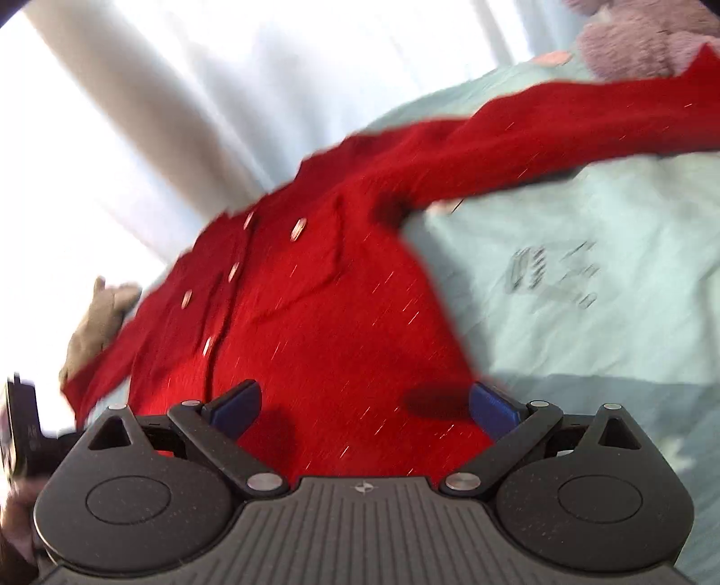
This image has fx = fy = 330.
Checking: how far is the point at (x=352, y=216) from my camera right now? 29.5 cm
Compute the depth of the point at (x=341, y=210) in camera coordinates. 32.1 cm
Out of the point at (x=248, y=132) and the point at (x=211, y=360), which one is the farther away? the point at (x=248, y=132)
How far is the point at (x=460, y=130) from where the picture was taken? 29.0 cm
quick q: the point at (x=442, y=39) under 85 cm from the cam? yep
What's the depth to the point at (x=206, y=130)? 48.6 cm
